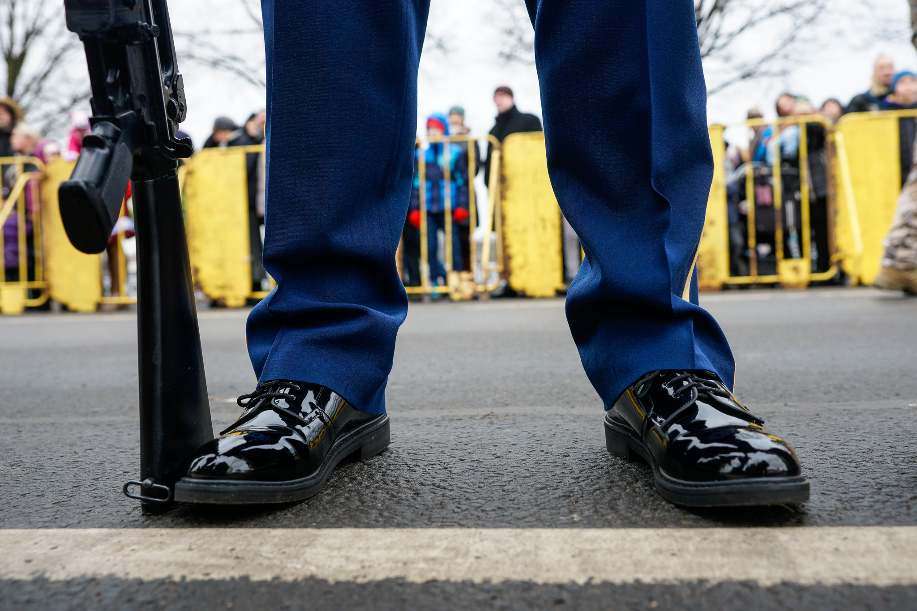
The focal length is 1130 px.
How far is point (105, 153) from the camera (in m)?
1.019
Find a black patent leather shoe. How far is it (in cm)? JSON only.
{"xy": [281, 446], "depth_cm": 108.5}
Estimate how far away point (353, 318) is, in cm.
117.3
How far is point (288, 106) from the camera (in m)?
1.167
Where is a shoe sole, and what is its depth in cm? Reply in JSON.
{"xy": [293, 487], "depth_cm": 107.9}
